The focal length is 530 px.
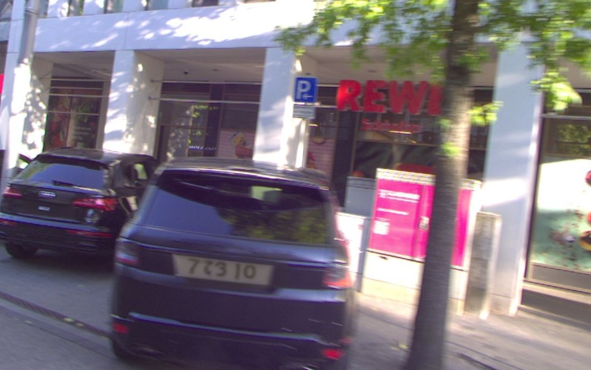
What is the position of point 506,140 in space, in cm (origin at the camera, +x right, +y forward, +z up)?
(303, 799, 63)

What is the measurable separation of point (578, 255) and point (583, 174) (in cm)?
151

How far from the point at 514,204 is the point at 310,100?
344 cm

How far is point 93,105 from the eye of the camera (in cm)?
1706

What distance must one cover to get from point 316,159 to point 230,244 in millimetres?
9893

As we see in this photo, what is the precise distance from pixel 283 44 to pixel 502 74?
166 inches

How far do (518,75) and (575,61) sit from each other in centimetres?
364

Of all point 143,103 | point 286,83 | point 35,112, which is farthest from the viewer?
point 35,112

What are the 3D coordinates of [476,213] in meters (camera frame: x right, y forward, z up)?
(2.47, 7.58, -0.38)

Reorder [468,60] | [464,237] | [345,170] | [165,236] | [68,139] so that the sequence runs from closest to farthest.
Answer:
1. [165,236]
2. [468,60]
3. [464,237]
4. [345,170]
5. [68,139]

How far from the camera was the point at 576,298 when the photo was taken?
10.4m

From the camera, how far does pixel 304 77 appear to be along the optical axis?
984cm

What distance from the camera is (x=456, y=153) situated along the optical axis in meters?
4.84

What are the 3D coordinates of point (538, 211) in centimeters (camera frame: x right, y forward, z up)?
(482, 1111, -50)

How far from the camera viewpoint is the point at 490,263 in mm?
7419

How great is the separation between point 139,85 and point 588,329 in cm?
939

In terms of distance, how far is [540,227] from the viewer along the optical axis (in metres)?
11.1

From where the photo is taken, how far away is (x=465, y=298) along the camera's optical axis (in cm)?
752

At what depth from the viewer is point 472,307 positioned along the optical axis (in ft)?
24.6

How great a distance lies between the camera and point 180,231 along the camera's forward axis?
3.60 meters

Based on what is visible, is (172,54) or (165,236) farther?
(172,54)

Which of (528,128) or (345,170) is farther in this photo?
(345,170)
